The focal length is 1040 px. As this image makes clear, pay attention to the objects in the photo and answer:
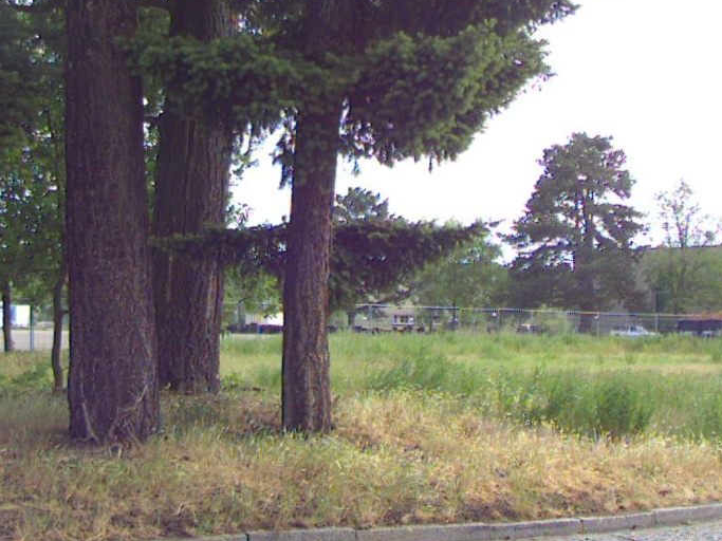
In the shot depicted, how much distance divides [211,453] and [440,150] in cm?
389

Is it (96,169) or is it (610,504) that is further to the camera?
(610,504)

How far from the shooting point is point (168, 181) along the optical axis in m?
11.8

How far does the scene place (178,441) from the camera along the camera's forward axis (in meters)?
8.82

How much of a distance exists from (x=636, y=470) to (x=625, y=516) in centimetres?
112

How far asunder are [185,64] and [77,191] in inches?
52.8

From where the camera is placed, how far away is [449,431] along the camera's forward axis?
1113 centimetres

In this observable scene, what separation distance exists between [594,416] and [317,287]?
5143 mm

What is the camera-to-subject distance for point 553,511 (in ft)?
28.4

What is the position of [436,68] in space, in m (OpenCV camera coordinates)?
(0.52, -1.44, 7.93)

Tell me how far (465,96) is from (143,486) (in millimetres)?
4341

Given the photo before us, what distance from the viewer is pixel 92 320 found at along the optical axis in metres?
8.41

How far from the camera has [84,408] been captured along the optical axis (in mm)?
8512

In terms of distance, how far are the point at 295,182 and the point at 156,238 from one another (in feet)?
6.06

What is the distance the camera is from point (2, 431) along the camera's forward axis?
8567 mm

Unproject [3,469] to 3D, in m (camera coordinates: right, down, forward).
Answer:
(-2.76, 1.48, 7.69)

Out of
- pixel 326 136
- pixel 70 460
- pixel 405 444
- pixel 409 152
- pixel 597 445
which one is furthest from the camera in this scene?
pixel 597 445

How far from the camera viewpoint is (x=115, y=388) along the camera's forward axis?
335 inches

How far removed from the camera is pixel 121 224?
841 cm

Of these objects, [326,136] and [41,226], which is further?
[41,226]

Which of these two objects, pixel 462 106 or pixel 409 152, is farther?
pixel 409 152

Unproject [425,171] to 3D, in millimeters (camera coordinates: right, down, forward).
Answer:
(609, -960, 10792)

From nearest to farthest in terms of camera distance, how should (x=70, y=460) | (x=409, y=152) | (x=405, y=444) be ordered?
(x=70, y=460), (x=409, y=152), (x=405, y=444)
